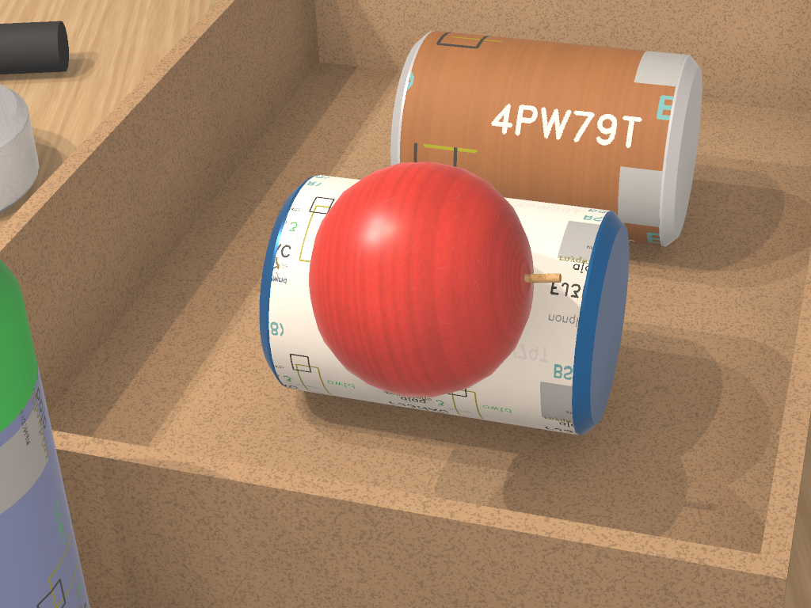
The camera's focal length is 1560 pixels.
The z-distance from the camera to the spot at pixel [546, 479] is 0.505 m.
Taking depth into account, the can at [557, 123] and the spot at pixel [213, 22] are 0.152 m apart.
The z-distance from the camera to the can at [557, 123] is 0.577 m.
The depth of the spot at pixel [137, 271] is 0.596 m.
